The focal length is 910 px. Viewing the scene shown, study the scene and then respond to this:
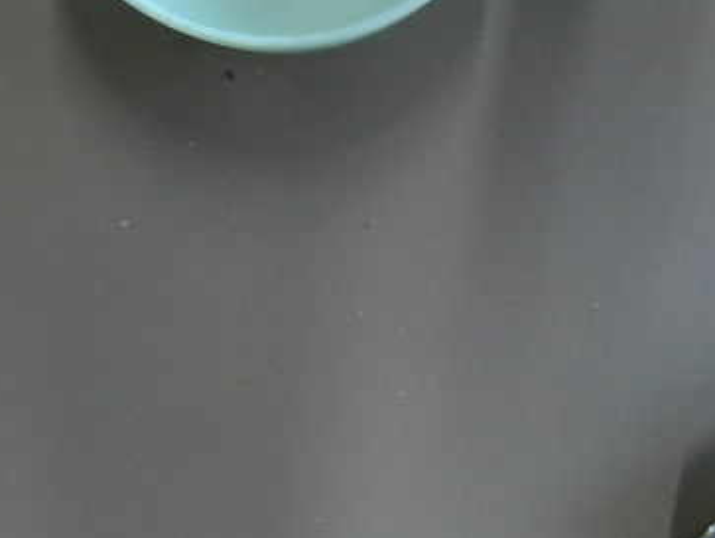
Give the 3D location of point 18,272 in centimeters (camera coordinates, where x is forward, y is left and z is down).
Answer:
(29.6, 11.0, 0.1)

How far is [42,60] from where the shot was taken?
297 mm

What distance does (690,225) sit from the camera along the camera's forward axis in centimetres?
29.4

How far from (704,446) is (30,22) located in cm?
25.7

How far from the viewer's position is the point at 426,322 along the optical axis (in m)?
0.29

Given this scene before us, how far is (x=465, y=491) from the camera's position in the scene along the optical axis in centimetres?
29.5

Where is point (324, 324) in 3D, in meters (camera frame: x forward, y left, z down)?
(0.295, 0.011, 0.018)

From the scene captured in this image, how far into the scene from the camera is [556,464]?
0.966 feet

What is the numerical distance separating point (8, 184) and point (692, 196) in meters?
0.22

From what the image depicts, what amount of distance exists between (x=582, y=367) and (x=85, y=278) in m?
0.16

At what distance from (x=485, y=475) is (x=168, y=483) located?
0.10 meters

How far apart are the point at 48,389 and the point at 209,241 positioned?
0.237 ft

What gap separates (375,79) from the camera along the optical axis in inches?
11.63

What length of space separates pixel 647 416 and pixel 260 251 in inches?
5.36

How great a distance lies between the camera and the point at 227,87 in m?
0.30

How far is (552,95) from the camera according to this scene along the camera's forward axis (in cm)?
29.5

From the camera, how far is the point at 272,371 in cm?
29.5

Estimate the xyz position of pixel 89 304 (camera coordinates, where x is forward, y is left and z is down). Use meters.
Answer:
(0.296, 0.087, 0.012)
